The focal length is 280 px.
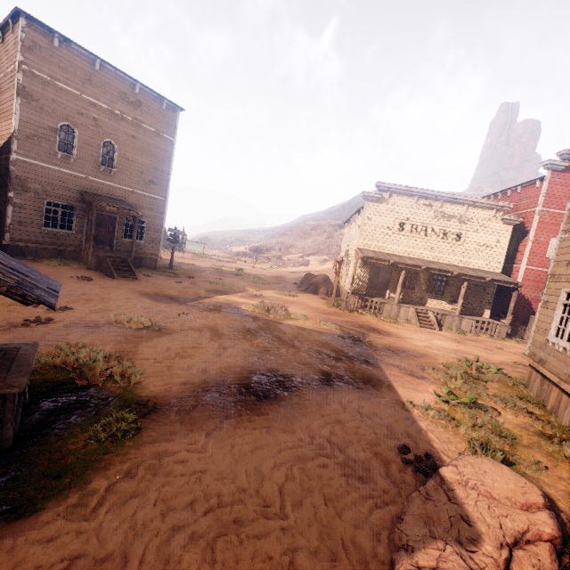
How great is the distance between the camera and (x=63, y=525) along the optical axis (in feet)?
8.85

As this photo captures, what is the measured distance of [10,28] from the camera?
44.4ft

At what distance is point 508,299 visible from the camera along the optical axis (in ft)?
67.8

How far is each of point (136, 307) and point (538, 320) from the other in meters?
13.7

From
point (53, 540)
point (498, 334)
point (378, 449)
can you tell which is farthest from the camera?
point (498, 334)

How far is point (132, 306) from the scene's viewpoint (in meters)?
10.3

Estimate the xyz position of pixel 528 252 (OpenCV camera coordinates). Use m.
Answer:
(16.87, -2.25, 19.73)

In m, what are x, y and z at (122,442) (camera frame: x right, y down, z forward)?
(-2.21, 2.14, 3.87)

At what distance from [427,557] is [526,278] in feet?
76.0

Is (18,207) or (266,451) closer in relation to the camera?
(266,451)

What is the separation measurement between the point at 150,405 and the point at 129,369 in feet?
3.96

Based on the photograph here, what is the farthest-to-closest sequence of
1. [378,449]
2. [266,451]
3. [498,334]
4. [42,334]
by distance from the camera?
[498,334]
[42,334]
[378,449]
[266,451]

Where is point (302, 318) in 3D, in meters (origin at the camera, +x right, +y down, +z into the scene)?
(0.82, 1.58, 13.51)

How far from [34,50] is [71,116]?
268 cm

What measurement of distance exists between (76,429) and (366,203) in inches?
785

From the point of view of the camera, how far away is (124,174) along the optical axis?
17.3 meters

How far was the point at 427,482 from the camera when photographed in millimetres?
4035

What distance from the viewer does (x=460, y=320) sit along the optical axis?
61.0 feet

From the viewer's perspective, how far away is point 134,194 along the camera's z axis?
18.0 metres

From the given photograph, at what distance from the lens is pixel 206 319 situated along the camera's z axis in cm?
1033

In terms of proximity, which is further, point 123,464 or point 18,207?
point 18,207

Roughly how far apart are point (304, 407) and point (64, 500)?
3.80m

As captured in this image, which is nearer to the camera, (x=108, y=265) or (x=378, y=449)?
(x=378, y=449)
